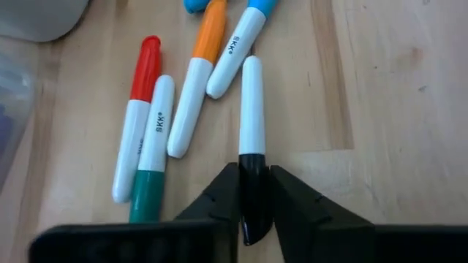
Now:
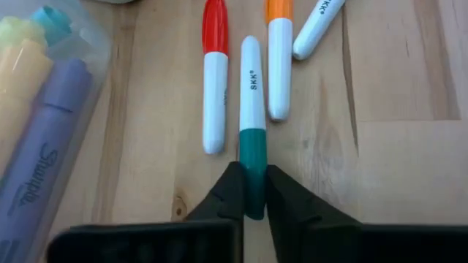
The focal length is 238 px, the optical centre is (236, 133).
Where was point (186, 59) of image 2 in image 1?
[107, 98]
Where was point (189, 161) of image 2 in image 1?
[106, 202]
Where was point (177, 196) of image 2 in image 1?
hidden
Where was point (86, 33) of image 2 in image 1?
[8, 72]
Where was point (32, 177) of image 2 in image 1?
out of view
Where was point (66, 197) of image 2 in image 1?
out of view
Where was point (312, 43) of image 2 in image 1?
[222, 83]
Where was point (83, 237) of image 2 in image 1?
on the gripper
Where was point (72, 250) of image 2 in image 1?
on the gripper
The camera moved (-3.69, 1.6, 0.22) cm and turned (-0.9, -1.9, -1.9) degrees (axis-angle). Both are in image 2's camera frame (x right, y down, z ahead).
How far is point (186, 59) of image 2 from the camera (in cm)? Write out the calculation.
Same point in image 1: (107, 98)
Lens distortion: small
Corrected for the turn = (107, 98) rotated by (0.9, 1.9, 1.9) degrees = (118, 91)
Disparity in x = 118 - 186 = -68 px
Pixels from centre = 118 - 236 = -118 px
Depth = (focal length * move right - pixels from centre * move ahead) / disparity = (238 * (-3.69) - (-118) * 0.22) / (-68) = (-878.22 - (-25.96)) / (-68) = -852.26 / (-68) = 12.5 cm
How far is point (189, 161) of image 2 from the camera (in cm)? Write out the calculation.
Same point in image 1: (106, 202)
Lens distortion: small
Corrected for the turn = (106, 202) rotated by (0.9, 1.9, 1.9) degrees = (114, 193)
Disparity in x = 114 - 189 = -75 px
Pixels from centre = 114 - 236 = -122 px
Depth = (focal length * move right - pixels from centre * move ahead) / disparity = (238 * (-3.69) - (-122) * 0.22) / (-75) = (-878.22 - (-26.84)) / (-75) = -851.38 / (-75) = 11.4 cm
